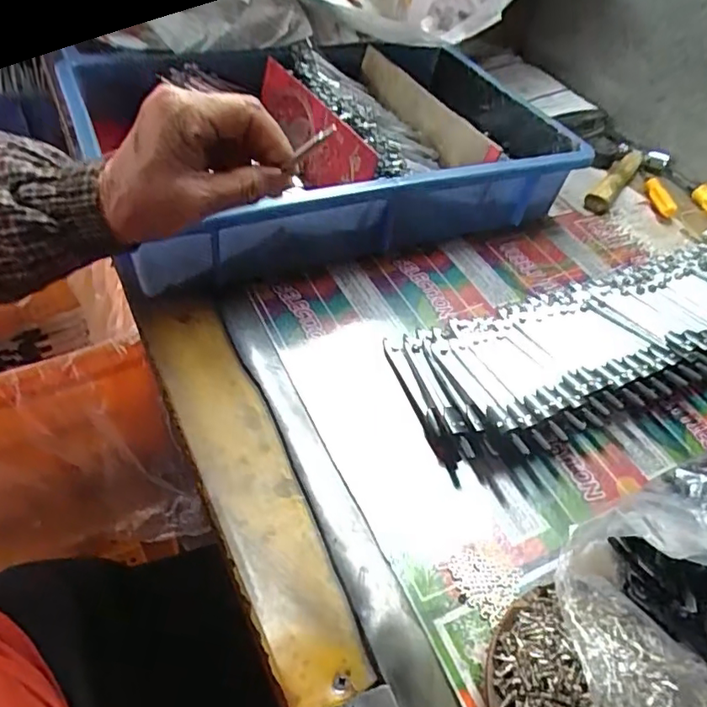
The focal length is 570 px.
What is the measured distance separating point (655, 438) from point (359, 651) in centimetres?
25.6

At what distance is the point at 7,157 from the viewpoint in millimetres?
311

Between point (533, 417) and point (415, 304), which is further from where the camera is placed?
point (415, 304)

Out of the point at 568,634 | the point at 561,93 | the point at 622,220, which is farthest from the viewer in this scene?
the point at 561,93

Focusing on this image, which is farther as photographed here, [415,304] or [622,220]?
[622,220]

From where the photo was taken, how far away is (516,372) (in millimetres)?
394

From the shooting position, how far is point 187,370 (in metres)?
0.40

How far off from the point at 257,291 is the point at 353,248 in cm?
9.0

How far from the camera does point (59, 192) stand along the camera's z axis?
1.002 feet

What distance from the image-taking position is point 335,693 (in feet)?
0.90

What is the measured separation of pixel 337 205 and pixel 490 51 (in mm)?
474

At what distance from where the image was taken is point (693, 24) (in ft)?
1.91

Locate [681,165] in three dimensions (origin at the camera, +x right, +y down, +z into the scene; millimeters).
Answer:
(377, -216, 655)

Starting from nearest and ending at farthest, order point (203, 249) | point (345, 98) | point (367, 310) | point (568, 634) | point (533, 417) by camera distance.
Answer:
point (568, 634), point (533, 417), point (203, 249), point (367, 310), point (345, 98)

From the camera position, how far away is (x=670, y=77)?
0.62 metres

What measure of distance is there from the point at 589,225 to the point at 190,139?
0.42 metres

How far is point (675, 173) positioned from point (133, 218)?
2.030 ft

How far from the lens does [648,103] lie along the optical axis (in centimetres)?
66.9

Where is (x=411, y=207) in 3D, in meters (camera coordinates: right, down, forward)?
(0.048, -0.123, 0.479)

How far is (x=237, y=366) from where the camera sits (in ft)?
1.33

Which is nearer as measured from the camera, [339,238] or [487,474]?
[487,474]

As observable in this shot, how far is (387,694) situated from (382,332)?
24.9 cm

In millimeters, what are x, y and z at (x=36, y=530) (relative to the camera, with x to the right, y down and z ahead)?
(-365, 204, 657)
